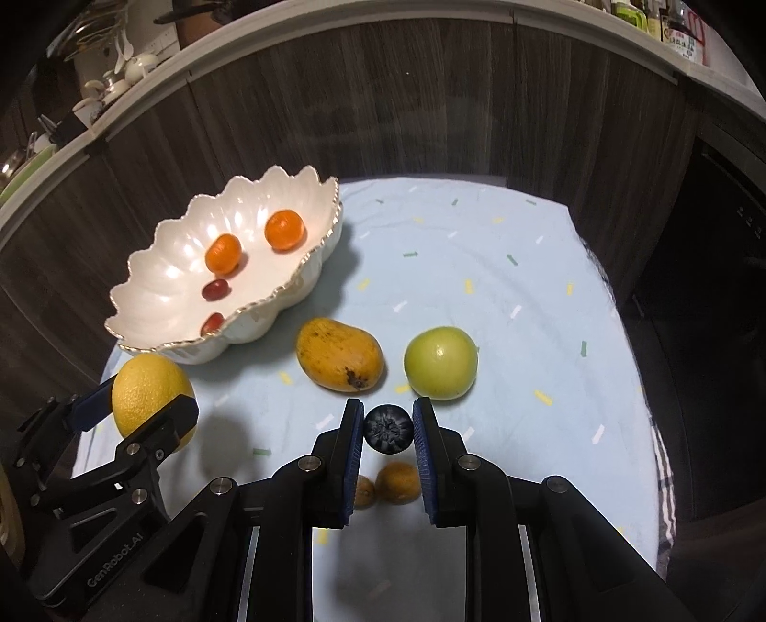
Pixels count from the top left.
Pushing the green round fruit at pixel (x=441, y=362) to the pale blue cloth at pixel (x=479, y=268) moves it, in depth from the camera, farther
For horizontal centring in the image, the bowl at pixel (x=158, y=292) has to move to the right.
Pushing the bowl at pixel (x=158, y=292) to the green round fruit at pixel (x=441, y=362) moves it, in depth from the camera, closer
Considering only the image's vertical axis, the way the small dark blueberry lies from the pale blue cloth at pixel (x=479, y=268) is down.
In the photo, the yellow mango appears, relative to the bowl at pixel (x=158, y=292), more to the right.
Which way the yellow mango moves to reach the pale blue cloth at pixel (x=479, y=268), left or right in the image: right.
